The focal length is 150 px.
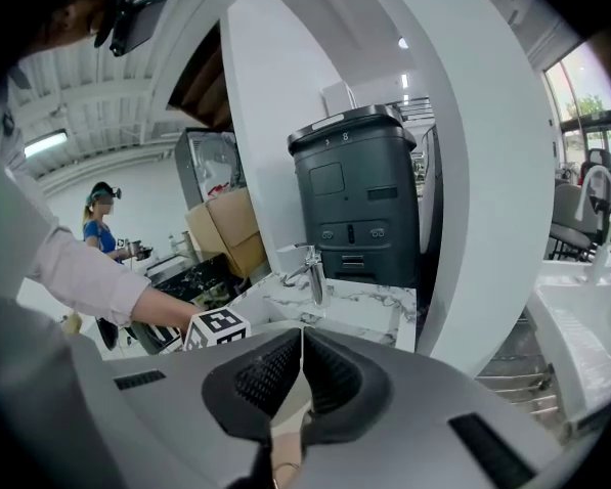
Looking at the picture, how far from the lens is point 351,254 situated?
27.88 inches

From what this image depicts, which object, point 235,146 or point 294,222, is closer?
point 294,222

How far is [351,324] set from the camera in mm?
313

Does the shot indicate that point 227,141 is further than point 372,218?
Yes

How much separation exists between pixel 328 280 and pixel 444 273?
376 millimetres

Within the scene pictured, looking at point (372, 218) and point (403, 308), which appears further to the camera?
point (372, 218)

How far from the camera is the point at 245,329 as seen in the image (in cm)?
20.5

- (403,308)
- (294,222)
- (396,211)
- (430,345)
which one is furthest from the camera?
(294,222)

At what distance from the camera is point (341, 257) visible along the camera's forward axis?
742mm

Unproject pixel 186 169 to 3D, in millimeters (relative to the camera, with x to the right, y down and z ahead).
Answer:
(-1238, -803, 1299)

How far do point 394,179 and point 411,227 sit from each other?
0.21 metres

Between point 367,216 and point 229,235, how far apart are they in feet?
2.21

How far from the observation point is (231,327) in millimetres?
192

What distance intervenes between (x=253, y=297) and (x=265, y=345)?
41.5 cm

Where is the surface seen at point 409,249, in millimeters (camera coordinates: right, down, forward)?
(456, 17, 607)

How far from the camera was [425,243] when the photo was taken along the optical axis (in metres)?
0.90

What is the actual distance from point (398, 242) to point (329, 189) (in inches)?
14.80

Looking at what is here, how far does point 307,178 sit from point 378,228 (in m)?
0.39

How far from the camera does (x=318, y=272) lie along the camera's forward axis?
14.13 inches

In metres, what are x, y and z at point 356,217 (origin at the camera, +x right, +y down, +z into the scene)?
(0.218, -0.116, 0.642)

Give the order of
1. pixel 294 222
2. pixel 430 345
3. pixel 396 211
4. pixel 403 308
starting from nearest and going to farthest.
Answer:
pixel 403 308
pixel 430 345
pixel 396 211
pixel 294 222

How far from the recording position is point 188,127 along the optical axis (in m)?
1.11

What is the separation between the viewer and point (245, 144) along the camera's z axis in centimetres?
72.1
